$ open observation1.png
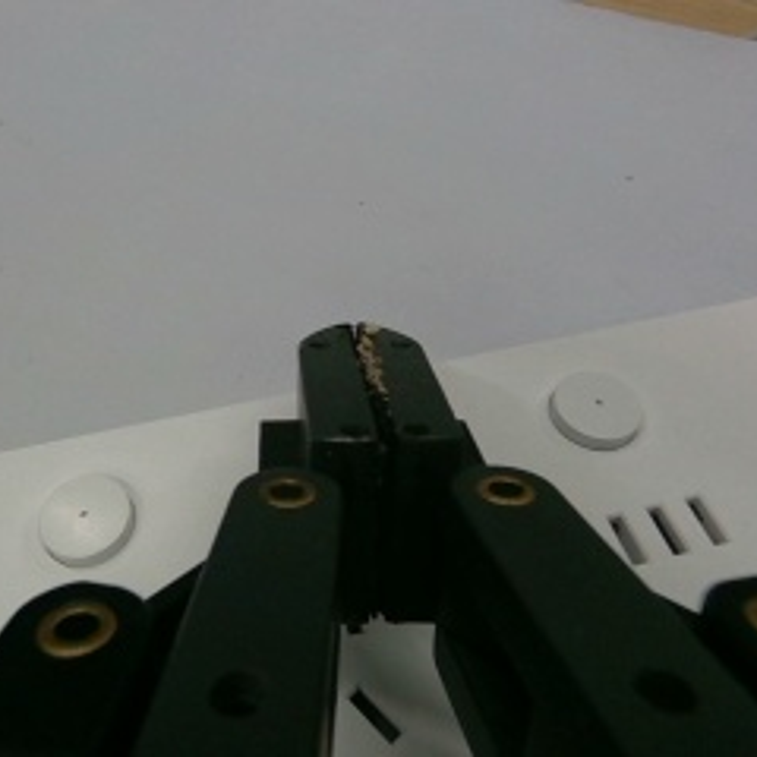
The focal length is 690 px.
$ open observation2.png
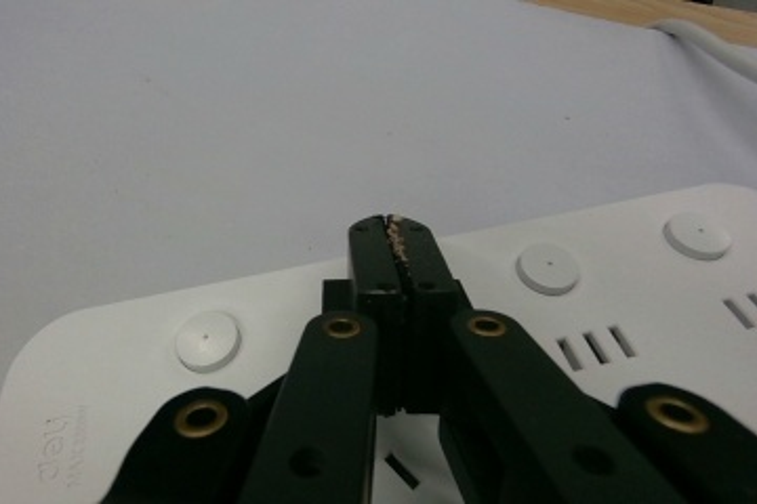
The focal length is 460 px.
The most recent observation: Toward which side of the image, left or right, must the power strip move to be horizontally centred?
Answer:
left
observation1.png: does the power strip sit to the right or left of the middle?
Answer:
right
